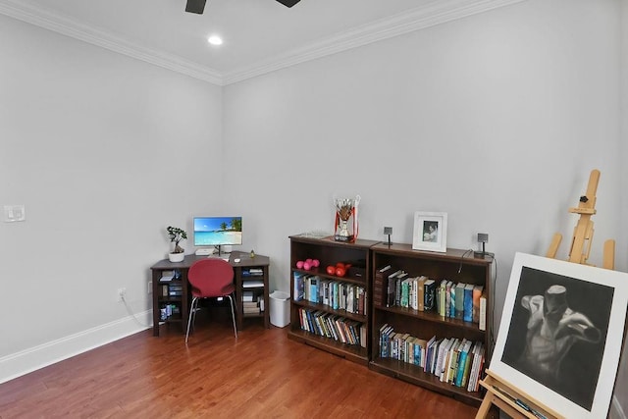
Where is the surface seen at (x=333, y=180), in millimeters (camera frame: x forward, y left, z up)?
(3254, -194, 298)

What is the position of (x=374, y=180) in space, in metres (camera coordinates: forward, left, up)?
(2.99, -0.56, 0.27)

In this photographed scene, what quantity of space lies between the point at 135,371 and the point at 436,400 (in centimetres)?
234

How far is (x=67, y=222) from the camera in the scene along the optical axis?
113 inches

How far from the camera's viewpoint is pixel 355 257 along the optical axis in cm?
312

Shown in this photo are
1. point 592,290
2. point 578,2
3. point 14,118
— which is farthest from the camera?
point 14,118

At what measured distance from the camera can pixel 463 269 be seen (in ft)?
8.30

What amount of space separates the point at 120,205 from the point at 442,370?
10.7 feet

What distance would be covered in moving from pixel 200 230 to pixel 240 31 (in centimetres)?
210

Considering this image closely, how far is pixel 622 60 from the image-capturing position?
200 cm

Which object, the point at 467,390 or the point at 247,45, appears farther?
the point at 247,45

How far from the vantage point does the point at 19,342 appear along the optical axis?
2600mm

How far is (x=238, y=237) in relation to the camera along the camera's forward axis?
3779 millimetres

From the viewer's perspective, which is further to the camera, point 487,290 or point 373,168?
point 373,168

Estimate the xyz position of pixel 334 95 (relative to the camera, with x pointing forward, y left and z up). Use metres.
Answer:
(3.20, -0.20, 1.14)

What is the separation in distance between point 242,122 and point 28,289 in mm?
2632

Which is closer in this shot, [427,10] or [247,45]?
[427,10]

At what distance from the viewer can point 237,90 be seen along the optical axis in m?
4.00

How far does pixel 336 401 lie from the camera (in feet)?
7.42

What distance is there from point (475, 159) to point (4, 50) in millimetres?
3733

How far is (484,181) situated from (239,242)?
262cm

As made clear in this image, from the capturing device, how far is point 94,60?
9.77ft

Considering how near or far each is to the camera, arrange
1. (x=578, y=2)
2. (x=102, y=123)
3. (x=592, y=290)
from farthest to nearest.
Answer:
(x=102, y=123)
(x=578, y=2)
(x=592, y=290)
